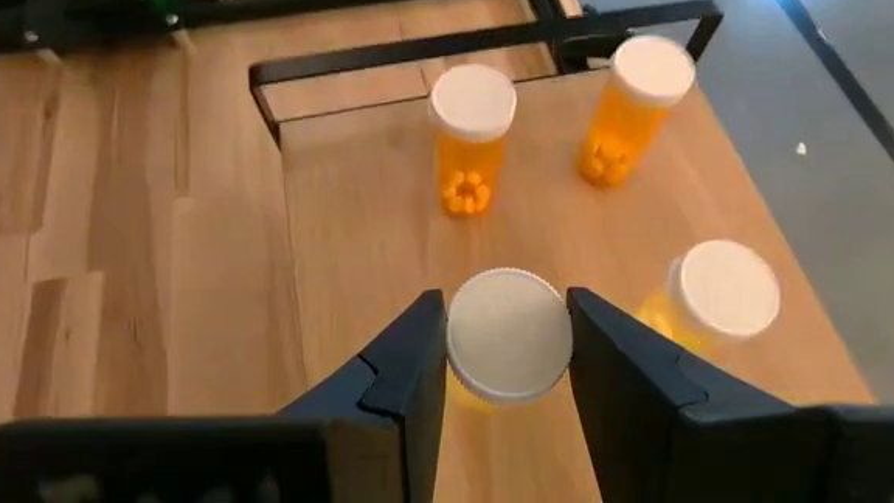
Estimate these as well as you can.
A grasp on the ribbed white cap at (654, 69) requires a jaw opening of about 27 mm.
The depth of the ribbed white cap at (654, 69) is 162 mm.
